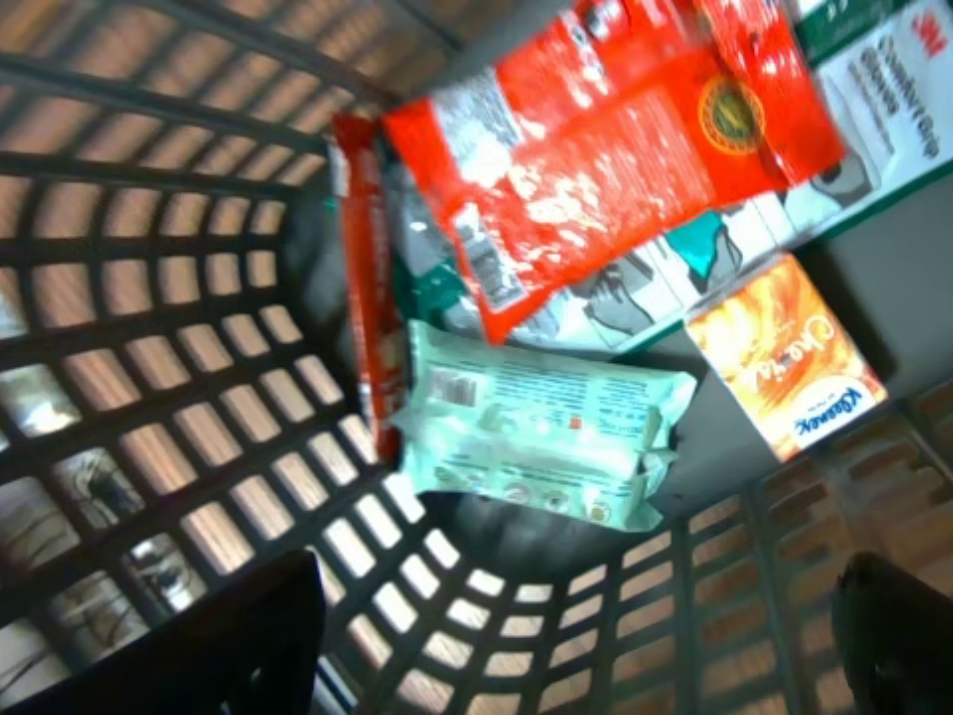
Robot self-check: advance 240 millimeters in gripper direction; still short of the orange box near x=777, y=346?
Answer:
No.
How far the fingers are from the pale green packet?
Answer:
194 millimeters.
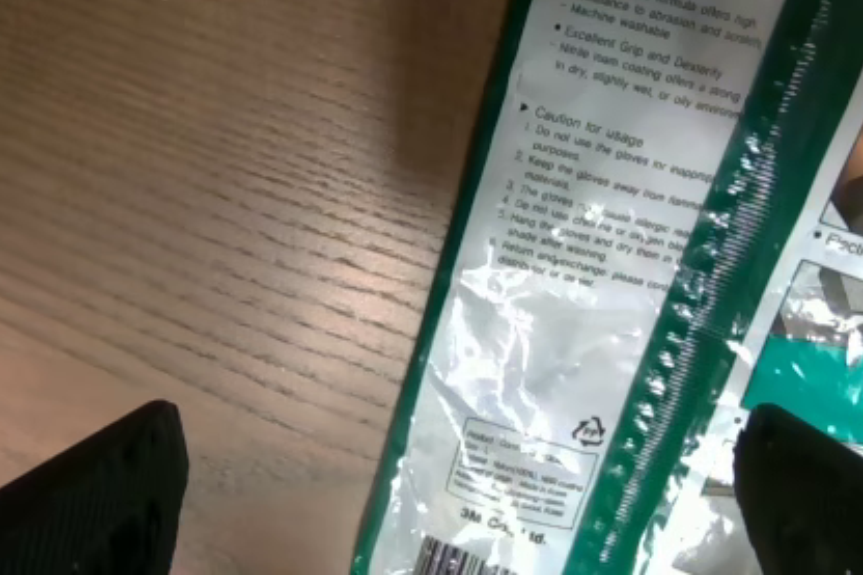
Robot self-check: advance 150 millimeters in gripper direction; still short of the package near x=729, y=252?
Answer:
No.
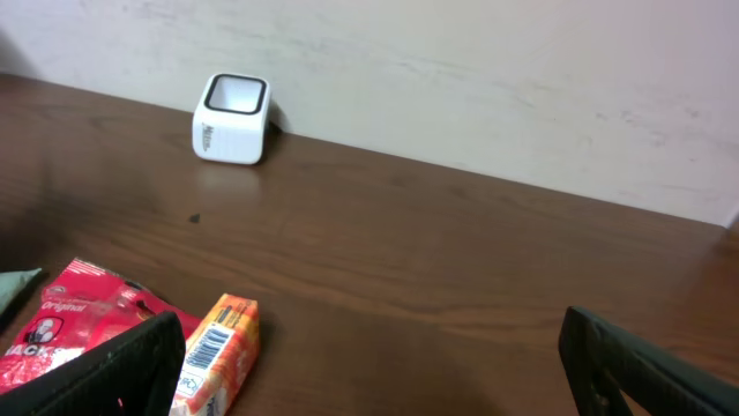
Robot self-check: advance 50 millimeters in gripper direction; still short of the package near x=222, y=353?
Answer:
Yes.
